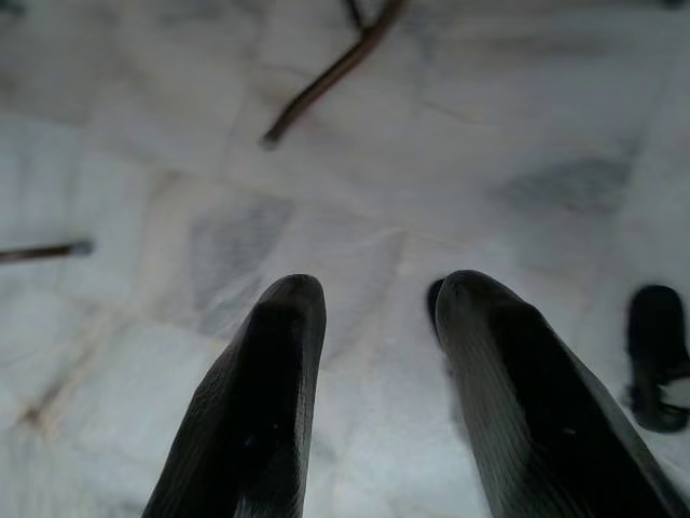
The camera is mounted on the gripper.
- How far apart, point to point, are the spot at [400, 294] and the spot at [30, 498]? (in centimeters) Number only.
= 75.8
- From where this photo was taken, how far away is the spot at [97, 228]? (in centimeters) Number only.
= 80.3
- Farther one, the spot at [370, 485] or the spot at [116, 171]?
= spot at [116, 171]
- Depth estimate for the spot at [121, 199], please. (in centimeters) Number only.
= 80.3
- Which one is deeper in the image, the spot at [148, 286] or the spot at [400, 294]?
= spot at [148, 286]
